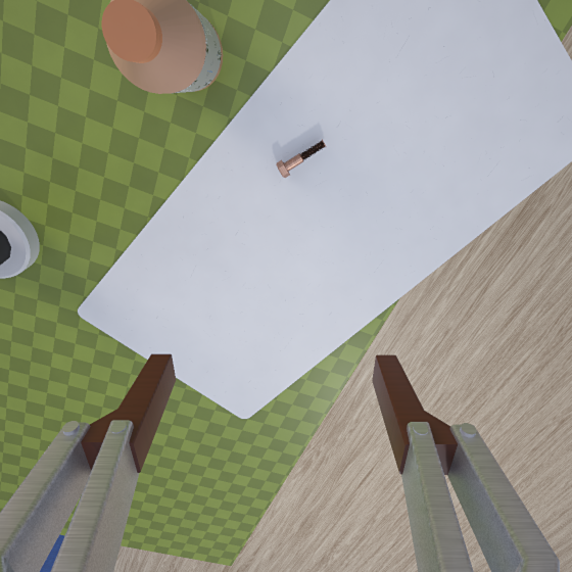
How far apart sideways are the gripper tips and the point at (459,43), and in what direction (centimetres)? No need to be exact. About 17 centimetres right, I think.
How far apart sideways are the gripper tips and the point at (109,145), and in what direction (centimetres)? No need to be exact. About 18 centimetres left, I think.
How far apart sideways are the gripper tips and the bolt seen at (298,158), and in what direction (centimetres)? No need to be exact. About 2 centimetres right, I think.
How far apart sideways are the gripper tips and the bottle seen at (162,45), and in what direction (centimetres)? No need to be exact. About 7 centimetres left, I think.
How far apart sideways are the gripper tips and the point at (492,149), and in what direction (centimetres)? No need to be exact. About 22 centimetres right, I think.
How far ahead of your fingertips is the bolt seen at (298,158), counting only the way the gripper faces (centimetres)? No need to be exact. 28 centimetres or so.
